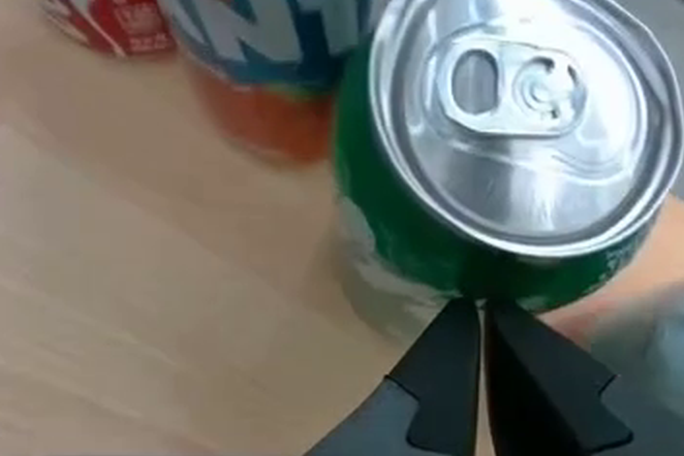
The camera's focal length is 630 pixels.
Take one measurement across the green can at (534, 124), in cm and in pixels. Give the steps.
Real size ≈ 6.4 cm
Edges: (336, 159), (681, 100)
Size in the image = √((681 − 336)² + (159 − 100)²) = 350 px
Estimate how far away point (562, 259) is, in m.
0.104
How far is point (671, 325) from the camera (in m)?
0.120
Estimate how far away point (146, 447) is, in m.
0.191
